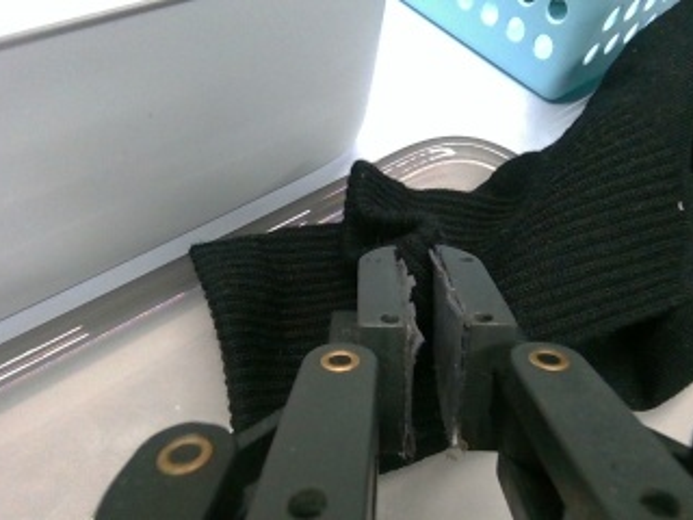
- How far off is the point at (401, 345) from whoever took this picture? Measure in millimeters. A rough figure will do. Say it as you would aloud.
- Seventy-six millimetres
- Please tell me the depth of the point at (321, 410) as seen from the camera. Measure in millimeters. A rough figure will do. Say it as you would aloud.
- Sixty-one millimetres
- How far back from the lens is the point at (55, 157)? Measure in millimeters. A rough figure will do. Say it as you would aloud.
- One hundred four millimetres
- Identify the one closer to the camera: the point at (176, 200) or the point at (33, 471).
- The point at (33, 471)
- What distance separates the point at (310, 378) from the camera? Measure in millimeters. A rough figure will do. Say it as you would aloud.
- Sixty-seven millimetres
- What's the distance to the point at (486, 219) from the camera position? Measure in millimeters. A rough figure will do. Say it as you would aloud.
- One hundred thirty-five millimetres
